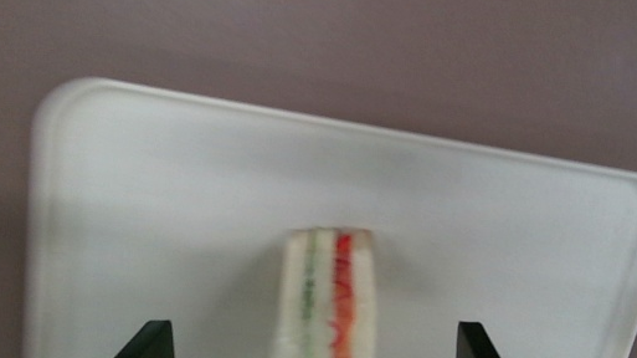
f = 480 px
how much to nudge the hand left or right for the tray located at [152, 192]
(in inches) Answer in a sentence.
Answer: The arm's lateral step to align the jaws with the tray located at [152, 192] is 4.0in to the left.
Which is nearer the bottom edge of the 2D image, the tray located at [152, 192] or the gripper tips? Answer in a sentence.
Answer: The gripper tips are nearer the bottom of the 2D image than the tray located at [152, 192].
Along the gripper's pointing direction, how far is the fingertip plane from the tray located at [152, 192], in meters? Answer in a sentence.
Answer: Along the gripper's pointing direction, the tray located at [152, 192] lies ahead of the fingertips by 0.115m.
